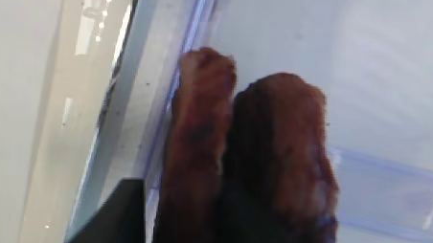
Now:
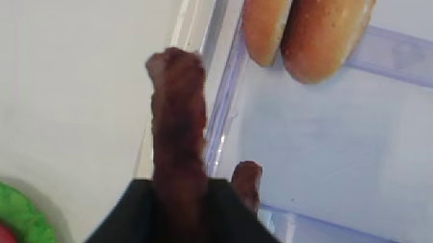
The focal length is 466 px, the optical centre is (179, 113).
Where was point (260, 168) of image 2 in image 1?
[319, 92]
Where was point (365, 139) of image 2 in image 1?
out of view
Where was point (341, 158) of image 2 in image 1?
[422, 54]
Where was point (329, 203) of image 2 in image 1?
[389, 130]
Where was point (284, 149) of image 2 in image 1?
[325, 37]
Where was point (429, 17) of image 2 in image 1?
out of view
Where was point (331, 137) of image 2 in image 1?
[412, 16]
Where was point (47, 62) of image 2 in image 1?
out of view
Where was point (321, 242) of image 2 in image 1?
[367, 191]
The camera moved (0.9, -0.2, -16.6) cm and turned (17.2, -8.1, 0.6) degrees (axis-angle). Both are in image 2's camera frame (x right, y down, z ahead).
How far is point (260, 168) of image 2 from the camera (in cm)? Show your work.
Match in image 1: (319, 92)
Lens distortion: small
Without the rotation = (319, 92) rotated by (-17.2, 8.1, -0.6) degrees = (402, 236)
Parallax in x = 402 - 260 = 142 px
Pixels from centre = 402 - 179 = 223 px
Depth = (focal length * move right - pixels from centre * move ahead) / parallax = (466 * 0.9 - 223 * (-16.6)) / 142 = (419.4 - (-3701.8)) / 142 = 4121.2 / 142 = 29.0 cm
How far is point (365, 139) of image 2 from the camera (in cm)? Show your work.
Match in image 1: out of view, so can't triangulate
Depth ~ 34.4 cm
